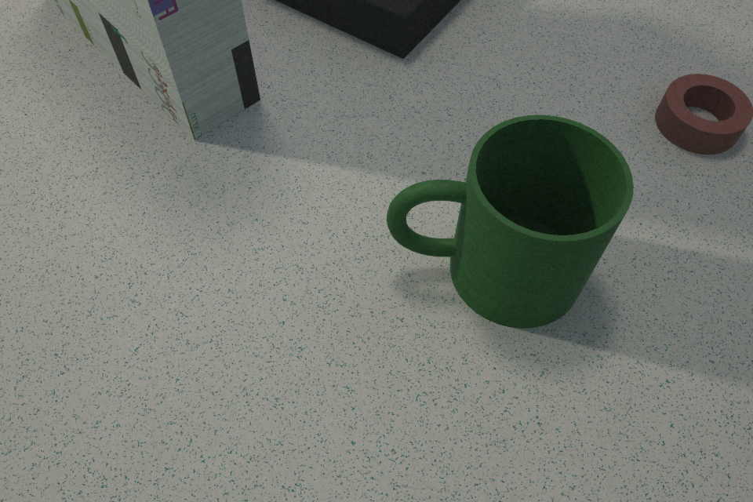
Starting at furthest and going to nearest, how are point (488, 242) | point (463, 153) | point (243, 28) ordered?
point (463, 153) > point (243, 28) > point (488, 242)

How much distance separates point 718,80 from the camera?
41.7cm

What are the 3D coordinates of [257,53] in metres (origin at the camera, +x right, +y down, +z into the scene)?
(-0.085, -0.141, 0.455)

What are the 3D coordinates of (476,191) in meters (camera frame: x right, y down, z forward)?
(0.044, -0.026, 0.283)

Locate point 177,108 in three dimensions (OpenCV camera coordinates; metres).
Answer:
(-0.123, -0.088, 0.395)

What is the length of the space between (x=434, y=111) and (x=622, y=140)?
4.84 inches

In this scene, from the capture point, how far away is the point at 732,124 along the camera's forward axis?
0.395m

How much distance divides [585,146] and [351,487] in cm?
19.7

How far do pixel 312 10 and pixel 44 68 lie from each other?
0.633 ft

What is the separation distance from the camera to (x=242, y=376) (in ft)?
1.059

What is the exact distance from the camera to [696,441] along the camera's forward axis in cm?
30.7

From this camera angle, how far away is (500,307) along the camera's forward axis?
1.068 feet

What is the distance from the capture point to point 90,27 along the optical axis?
436mm

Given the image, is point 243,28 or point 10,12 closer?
point 243,28

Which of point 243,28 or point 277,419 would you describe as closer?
point 277,419

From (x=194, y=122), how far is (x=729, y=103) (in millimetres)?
341

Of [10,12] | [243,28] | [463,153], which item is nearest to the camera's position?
[243,28]

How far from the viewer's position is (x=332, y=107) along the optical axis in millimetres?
426

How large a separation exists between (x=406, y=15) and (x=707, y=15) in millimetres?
239

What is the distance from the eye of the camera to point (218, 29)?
366 mm

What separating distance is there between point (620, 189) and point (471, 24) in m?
0.232

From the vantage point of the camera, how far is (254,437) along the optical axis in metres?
0.306
